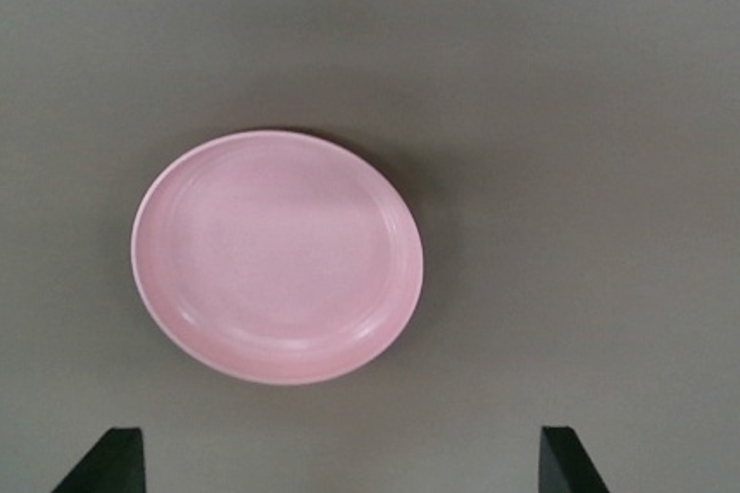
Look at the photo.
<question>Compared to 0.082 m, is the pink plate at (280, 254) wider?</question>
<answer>yes</answer>
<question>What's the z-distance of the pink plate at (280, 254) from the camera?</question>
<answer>479 mm</answer>
